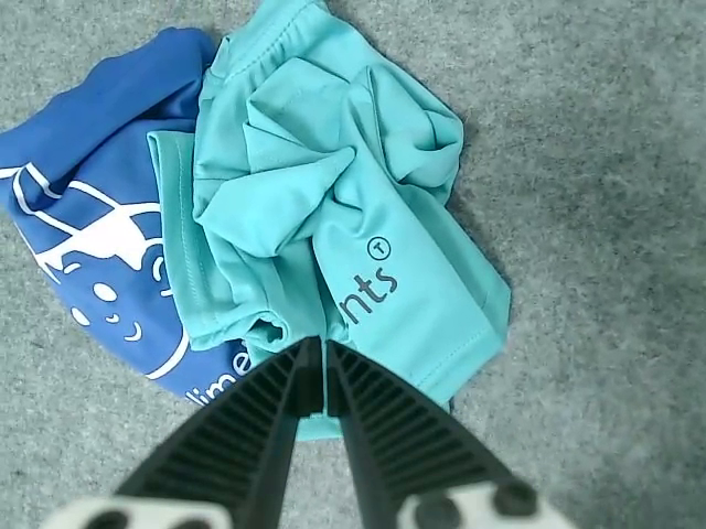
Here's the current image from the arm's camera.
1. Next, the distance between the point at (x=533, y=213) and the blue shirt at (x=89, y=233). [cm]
roughly 21.6 cm
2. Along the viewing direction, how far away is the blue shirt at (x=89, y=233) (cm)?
roughly 22.9 cm
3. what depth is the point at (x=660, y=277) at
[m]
roughly 0.248 m
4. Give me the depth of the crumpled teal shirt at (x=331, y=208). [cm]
roughly 22.9 cm
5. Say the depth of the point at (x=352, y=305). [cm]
roughly 23.8 cm
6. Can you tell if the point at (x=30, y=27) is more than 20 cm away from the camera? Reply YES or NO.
YES
